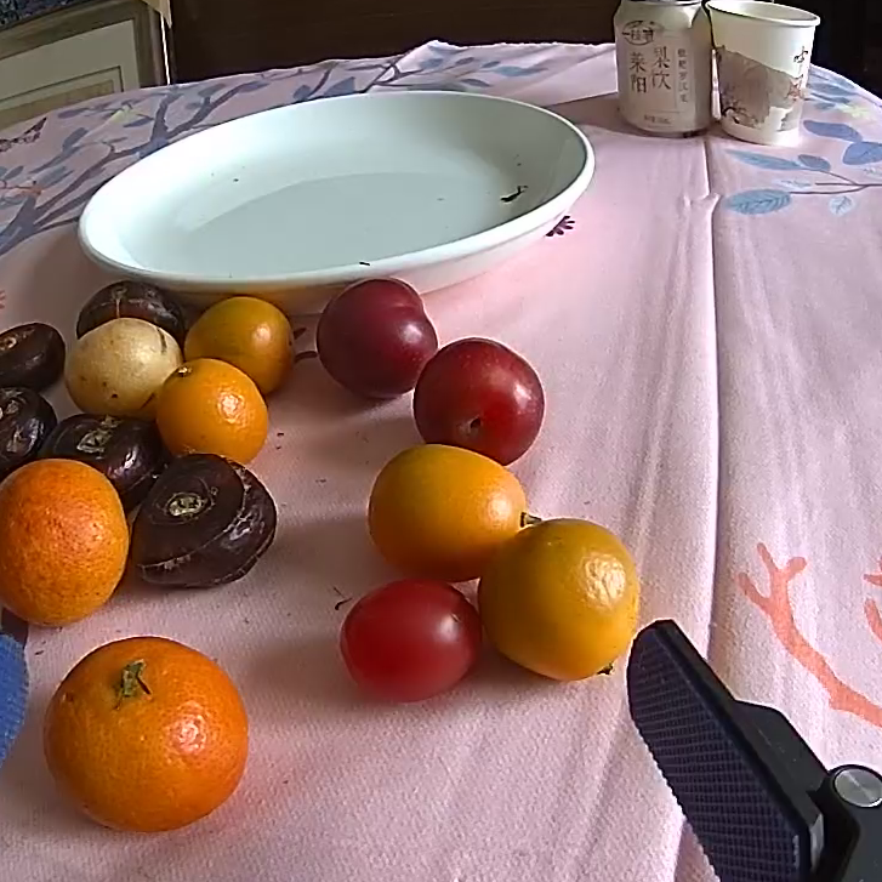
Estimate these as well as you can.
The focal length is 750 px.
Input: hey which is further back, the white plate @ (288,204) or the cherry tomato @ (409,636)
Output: The more distant is the white plate.
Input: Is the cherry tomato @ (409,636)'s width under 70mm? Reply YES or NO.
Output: YES.
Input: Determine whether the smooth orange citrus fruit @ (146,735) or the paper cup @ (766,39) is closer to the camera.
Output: The smooth orange citrus fruit sits closer.
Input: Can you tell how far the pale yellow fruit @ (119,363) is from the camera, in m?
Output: The depth is 0.246m.
